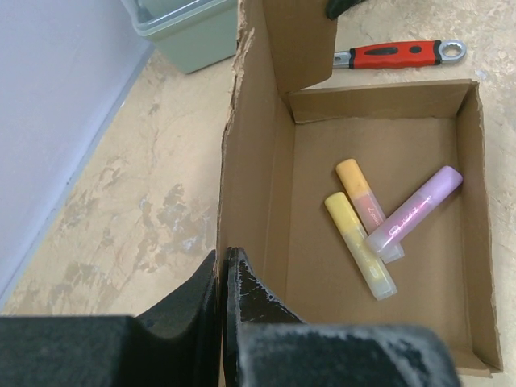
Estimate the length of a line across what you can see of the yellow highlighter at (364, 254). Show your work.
Real size ≈ 11.7 cm
Opposite edges: (333, 194), (387, 296)
Size in pixels = √((387 − 333)² + (296 − 194)²) = 115 px
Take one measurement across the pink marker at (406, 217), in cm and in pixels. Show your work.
Real size ≈ 11.3 cm
Opposite edges: (373, 249), (455, 171)
Size in pixels = √((455 − 373)² + (249 − 171)²) = 113 px
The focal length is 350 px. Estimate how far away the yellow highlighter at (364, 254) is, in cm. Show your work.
Distance from the camera = focal length × real size ÷ size in pixels = 350 × 11.7 ÷ 115 = 35.6 cm
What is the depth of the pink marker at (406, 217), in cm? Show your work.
Distance from the camera = focal length × real size ÷ size in pixels = 350 × 11.3 ÷ 113 = 35.0 cm
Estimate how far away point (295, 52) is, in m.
0.289
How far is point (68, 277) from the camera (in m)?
0.491
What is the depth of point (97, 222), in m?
0.510
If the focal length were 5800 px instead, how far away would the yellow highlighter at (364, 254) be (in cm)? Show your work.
Distance from the camera = focal length × real size ÷ size in pixels = 5800 × 11.7 ÷ 115 = 590.1 cm
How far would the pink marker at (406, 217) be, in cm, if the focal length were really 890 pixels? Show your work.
Distance from the camera = focal length × real size ÷ size in pixels = 890 × 11.3 ÷ 113 = 89.0 cm
